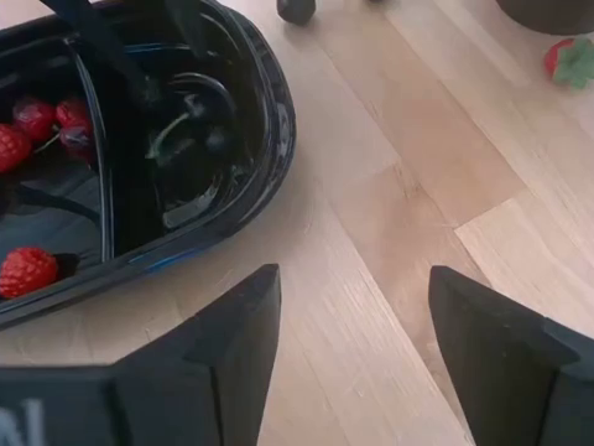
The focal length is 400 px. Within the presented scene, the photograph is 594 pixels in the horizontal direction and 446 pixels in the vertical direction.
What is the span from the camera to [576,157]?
0.205m

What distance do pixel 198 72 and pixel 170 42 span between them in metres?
0.022

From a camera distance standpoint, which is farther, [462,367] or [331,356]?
[331,356]

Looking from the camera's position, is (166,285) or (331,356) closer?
(331,356)

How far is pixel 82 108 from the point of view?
0.784 feet

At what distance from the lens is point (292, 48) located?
0.261 m

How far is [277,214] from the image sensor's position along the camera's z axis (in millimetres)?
218

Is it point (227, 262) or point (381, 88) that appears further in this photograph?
point (381, 88)

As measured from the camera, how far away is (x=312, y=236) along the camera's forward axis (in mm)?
211

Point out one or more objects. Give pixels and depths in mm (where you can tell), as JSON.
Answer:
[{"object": "tray", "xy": [113, 186], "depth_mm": 197}, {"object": "dark berry", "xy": [296, 10]}, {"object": "strawberry", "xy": [572, 61], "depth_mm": 212}]

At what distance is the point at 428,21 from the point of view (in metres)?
0.254

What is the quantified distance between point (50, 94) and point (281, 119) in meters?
0.154

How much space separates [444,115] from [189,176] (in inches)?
5.89

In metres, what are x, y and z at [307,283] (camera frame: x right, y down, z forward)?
(0.006, 0.030, 0.202)

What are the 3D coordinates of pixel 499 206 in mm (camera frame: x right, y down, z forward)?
(105, -9, 202)

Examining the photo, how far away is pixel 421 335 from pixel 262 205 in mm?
95

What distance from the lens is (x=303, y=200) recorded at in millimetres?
219

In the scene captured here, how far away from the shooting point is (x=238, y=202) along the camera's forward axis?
170 mm
